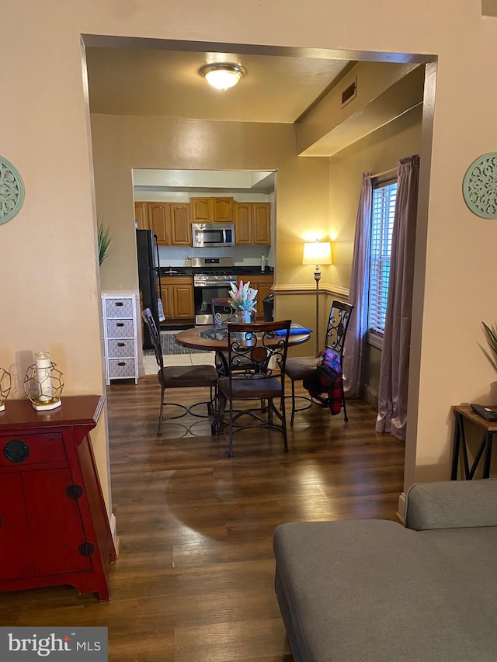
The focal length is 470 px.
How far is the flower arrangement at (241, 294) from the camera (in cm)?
382.0
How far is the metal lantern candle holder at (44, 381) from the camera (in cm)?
194.6
